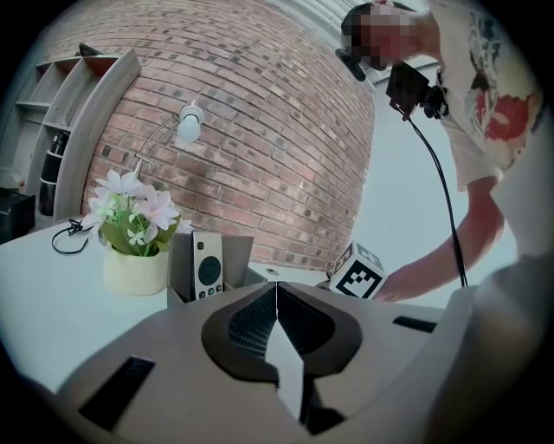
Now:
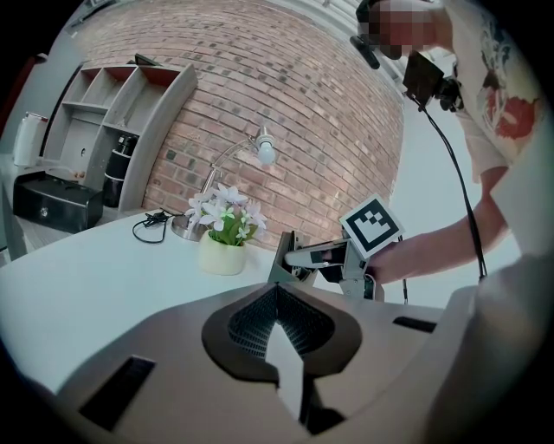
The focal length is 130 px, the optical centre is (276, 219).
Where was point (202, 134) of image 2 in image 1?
[138, 123]
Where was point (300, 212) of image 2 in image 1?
[257, 206]
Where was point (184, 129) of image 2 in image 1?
[121, 120]
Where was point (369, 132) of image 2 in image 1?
[336, 116]
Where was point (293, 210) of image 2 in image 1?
[247, 205]
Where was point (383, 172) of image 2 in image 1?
[354, 159]
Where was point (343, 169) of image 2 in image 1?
[307, 155]
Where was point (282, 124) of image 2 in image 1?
[230, 104]
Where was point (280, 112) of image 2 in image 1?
[228, 92]
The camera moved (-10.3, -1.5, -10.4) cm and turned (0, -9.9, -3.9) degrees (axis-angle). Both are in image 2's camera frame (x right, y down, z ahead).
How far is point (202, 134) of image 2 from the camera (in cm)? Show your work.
In image 1: (138, 123)
Lens distortion: too large to triangulate
Depth by eye ≈ 44.1 cm
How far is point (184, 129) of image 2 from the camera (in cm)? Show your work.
In image 1: (121, 120)
Lens distortion: too large to triangulate
Depth by eye ≈ 41.3 cm
